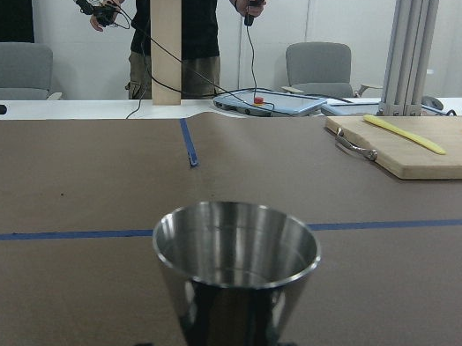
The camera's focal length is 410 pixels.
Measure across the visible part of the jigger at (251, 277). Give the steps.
Actual size ≈ 4.0 cm
Edge pixels: (164, 277), (306, 277)
Apparent size = 306 - 164 = 142 px
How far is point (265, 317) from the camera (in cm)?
11.3
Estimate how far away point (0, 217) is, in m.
0.376
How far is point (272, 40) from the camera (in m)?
2.610
